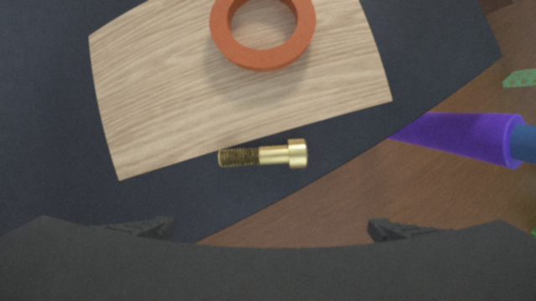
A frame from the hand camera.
### How far forward must the end effector still travel before its fingertips draw even with the bolt at (267, 155)?
1) 21.1 inches
2) 5.8 inches
3) 40.5 inches
4) 11.0 inches
2

### Should the end effector go left or right so it's aligned with the roll of tape at (260, 57)?
1) left
2) right
1

### How far is it, along the gripper's heading, from the fingertips to pixel (326, 42)?
1) 20.1 inches
2) 6.8 inches
3) 14.0 inches
4) 9.7 inches
2

### How far must I push the gripper forward so the fingertips line up with the roll of tape at (260, 57)?
1) 11.1 inches
2) 5.9 inches
3) 21.2 inches
4) 3.1 inches
2

### Is the gap between the fingertips and pixel (280, 95) smaller than 5 inches?
1) No
2) Yes
1

